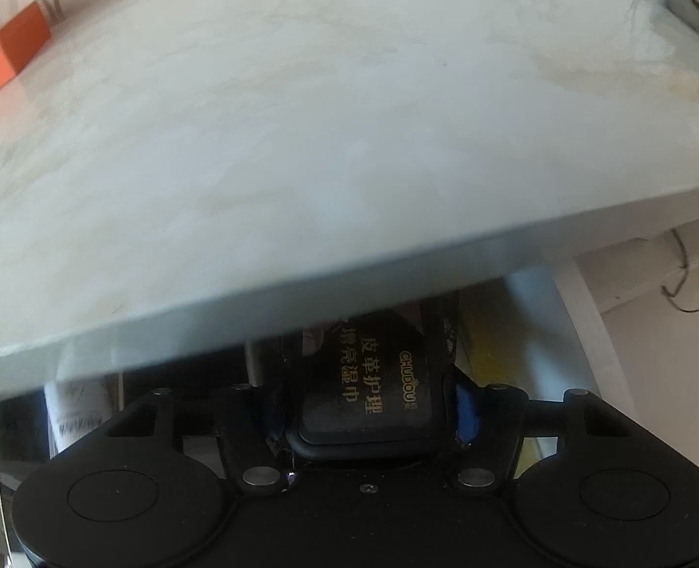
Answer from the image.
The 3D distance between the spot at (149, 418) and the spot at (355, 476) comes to 6 centimetres.
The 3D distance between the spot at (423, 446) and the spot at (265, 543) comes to 8 centimetres.
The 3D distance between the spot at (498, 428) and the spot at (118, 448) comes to 9 centimetres.
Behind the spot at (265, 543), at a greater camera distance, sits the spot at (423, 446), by 7 centimetres.
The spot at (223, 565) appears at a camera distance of 4 centimetres.
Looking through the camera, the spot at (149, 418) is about 9 centimetres away.
